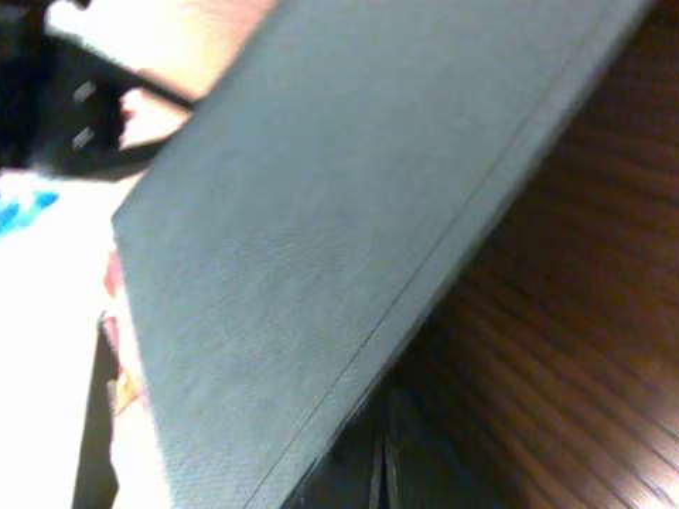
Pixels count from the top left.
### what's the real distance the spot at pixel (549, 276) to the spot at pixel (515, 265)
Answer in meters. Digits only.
0.011

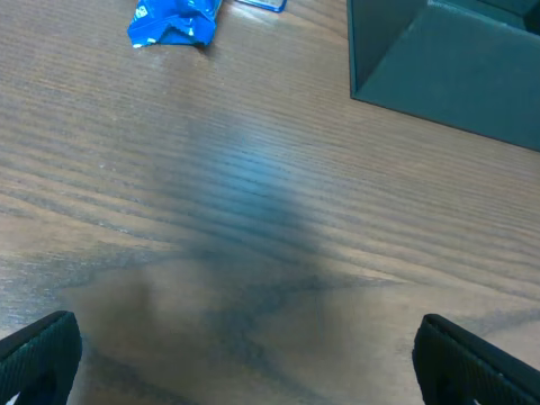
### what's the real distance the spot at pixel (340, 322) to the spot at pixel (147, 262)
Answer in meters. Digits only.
0.101

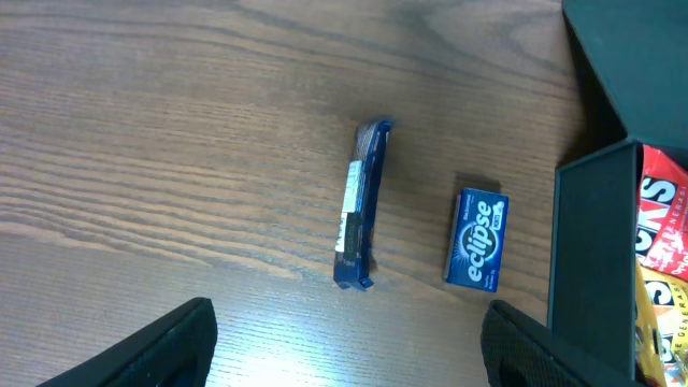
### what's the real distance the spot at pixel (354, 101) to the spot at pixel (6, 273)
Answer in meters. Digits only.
0.326

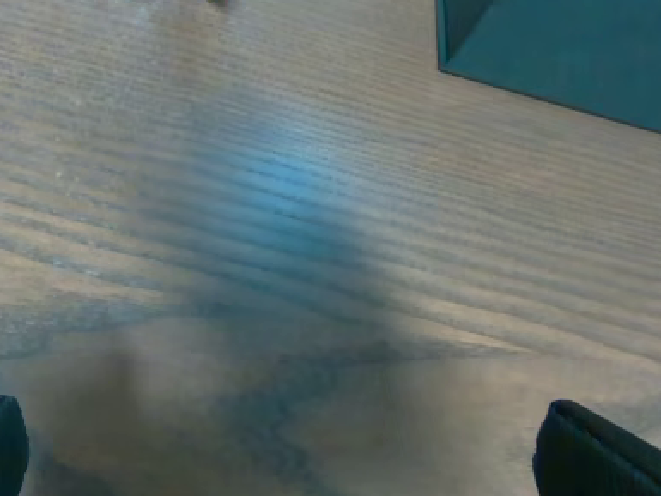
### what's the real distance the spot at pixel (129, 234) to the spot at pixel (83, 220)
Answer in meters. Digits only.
0.016

